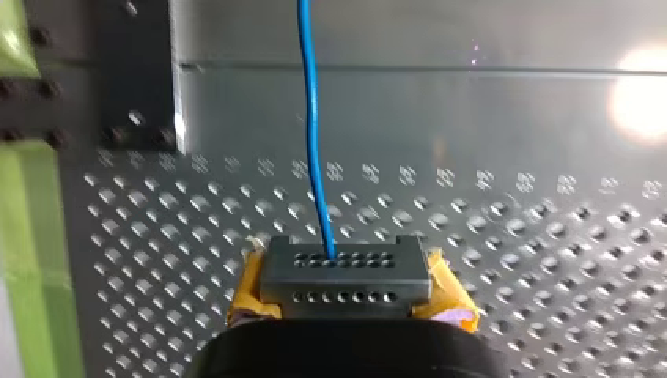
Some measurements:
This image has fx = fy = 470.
**Question:** Where along the depth axis is the perforated desk at column 512, row 237, counting from the camera? Roughly is fine.
**Answer:** Close to 25 cm.

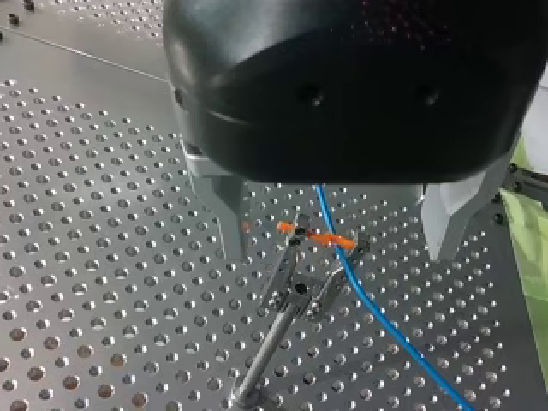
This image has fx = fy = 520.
**Question:** Where along the depth axis is pixel column 504, row 379, counting from the camera? Roughly is fine.
**Answer:** Close to 38 cm.

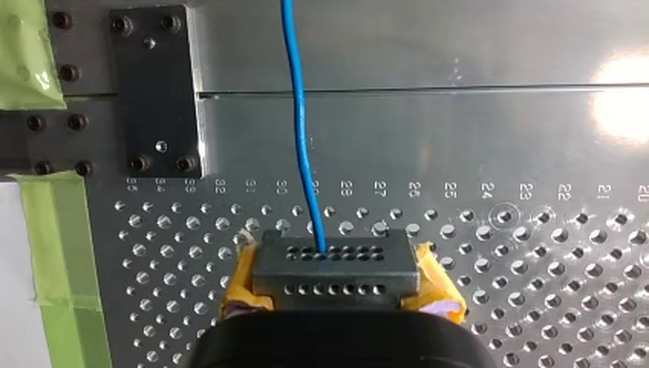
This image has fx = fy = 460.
**Question:** Where along the depth axis is pixel column 123, row 89, counting from the camera? Roughly is fine.
**Answer:** Close to 28 cm.

